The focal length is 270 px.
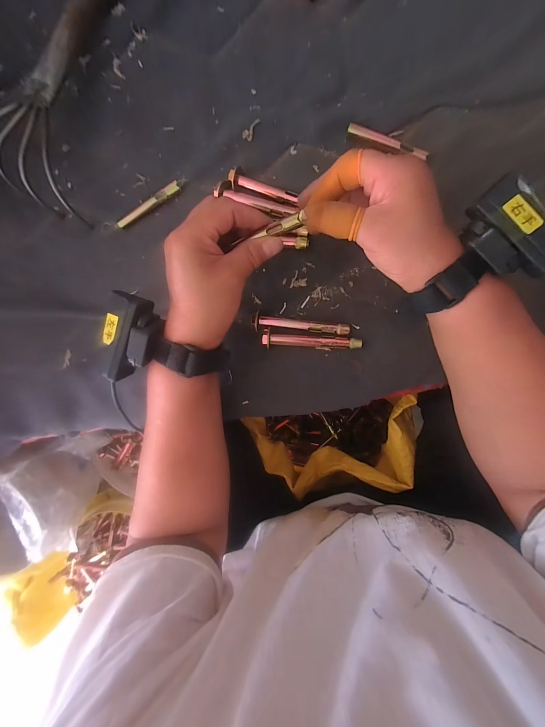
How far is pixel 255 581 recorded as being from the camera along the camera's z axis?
229 millimetres

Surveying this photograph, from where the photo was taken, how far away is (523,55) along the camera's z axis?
25.6 centimetres

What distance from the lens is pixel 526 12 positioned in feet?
0.83

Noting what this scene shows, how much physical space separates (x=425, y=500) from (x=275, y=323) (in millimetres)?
378

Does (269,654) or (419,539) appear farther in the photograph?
(419,539)

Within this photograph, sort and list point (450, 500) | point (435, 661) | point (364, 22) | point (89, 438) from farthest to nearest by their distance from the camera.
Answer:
point (89, 438) > point (450, 500) > point (364, 22) > point (435, 661)

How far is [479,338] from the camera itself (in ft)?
0.68

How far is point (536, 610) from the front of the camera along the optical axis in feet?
0.55

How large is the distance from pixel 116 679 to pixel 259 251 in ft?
0.99

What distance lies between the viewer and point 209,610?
223mm

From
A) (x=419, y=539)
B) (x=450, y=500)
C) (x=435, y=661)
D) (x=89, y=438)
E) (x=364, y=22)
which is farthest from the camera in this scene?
(x=89, y=438)

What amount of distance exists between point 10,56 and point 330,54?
1.242ft

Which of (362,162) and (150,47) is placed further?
(150,47)

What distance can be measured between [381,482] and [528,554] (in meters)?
0.17

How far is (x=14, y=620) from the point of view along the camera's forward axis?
738mm

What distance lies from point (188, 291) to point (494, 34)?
38.0 centimetres

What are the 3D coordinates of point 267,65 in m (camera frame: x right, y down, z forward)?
(-0.006, -0.309, 0.280)

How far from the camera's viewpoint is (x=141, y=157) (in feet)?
0.99

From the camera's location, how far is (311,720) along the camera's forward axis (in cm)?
14.9

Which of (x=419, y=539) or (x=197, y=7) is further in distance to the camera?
(x=197, y=7)

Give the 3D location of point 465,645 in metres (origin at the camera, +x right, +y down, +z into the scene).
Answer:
(0.114, 0.167, 0.160)

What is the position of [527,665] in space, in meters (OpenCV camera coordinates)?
(0.133, 0.158, 0.141)

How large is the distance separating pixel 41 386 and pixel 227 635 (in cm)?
34.0
